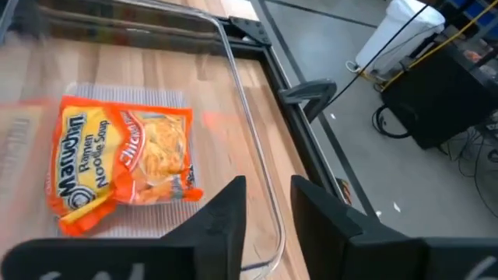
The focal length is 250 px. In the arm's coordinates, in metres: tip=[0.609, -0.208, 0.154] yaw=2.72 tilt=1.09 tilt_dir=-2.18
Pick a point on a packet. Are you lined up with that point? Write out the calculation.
Packet: pixel (120, 162)
Spot straight below the gripper: (201, 266)
Gap right in the picture ≈ -0.081 m
Gap up in the picture ≈ 0.054 m
Picture right, in the arm's axes = (cos(yaw), sin(yaw)) = (cos(2.72), sin(2.72)) = (-0.912, 0.409)
Picture up, in the arm's axes = (-sin(yaw), cos(yaw)) = (-0.409, -0.912)
Move = gap right × picture right + gap up × picture up = -0.081 × (-0.912, 0.409) + 0.054 × (-0.409, -0.912) = (0.052, -0.082) m
Goal = tip + move = (0.609, -0.208) + (0.052, -0.082) = (0.661, -0.290) m
Distance to move = √(0.052² + (-0.082)²) = 0.097 m
Lined up (within 0.02 m)? 0.097 ≥ 0.02, so no
